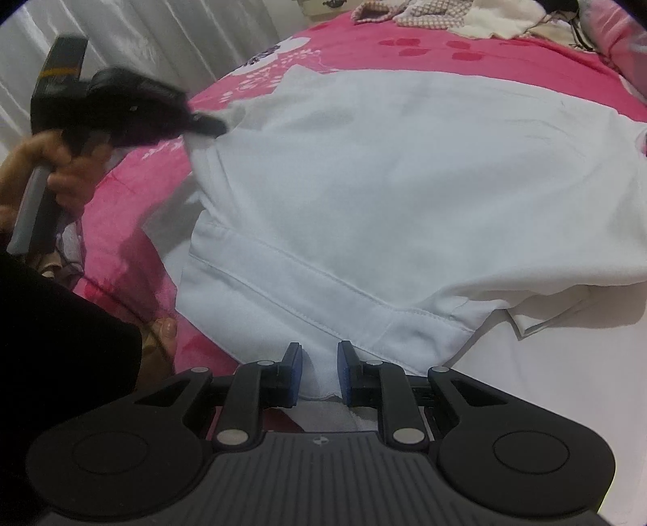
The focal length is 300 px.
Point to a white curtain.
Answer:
(161,36)

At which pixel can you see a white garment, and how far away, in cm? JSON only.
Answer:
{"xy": [404, 182], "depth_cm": 17.5}

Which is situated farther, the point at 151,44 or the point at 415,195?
the point at 151,44

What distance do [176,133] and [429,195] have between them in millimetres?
218

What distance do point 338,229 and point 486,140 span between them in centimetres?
13.1

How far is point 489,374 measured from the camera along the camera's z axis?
124 mm

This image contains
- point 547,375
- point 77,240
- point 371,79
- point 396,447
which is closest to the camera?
point 396,447

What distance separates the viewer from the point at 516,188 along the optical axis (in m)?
0.15

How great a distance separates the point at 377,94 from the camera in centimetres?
24.6

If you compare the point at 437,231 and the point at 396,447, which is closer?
the point at 396,447

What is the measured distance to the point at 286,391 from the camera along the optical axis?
0.09 metres

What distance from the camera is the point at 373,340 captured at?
136 millimetres

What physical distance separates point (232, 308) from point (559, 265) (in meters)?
0.18

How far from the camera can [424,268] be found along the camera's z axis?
0.14m

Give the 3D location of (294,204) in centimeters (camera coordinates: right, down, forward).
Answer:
(-1.8, -4.8, 19.2)

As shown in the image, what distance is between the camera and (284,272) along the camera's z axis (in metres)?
0.17

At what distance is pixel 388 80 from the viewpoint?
255 mm

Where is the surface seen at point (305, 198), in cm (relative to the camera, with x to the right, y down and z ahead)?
(-1.1, -5.2, 19.2)

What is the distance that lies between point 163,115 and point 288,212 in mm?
135
